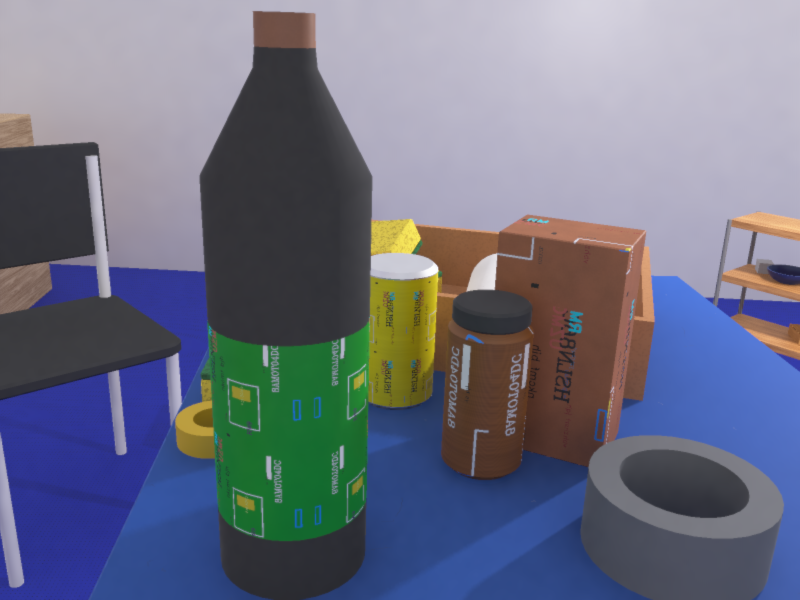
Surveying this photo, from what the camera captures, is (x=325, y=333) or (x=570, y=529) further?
(x=570, y=529)

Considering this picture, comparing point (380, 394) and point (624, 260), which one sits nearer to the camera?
point (624, 260)

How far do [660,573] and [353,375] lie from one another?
8.22 inches

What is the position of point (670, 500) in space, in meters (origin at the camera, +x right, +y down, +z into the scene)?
(0.183, 0.136, 0.521)

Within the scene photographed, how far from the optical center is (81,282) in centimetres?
349.9

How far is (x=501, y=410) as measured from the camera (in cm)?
53.1

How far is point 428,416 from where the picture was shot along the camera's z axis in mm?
644

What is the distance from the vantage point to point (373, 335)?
0.63 meters

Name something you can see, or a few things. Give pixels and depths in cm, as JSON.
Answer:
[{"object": "can", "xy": [402, 330], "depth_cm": 62.5}, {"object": "bottle", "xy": [288, 323], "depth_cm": 37.7}]

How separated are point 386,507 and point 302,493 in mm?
123

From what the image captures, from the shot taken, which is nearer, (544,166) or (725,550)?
(725,550)

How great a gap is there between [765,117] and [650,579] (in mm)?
3326

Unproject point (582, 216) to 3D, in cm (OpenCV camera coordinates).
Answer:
(82.9, -37.9, 349.0)

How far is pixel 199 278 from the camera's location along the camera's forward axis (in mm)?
3607

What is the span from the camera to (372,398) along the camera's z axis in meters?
0.65

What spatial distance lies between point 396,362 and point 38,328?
1397 millimetres

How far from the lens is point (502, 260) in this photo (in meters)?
0.56

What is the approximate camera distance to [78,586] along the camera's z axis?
162.5cm
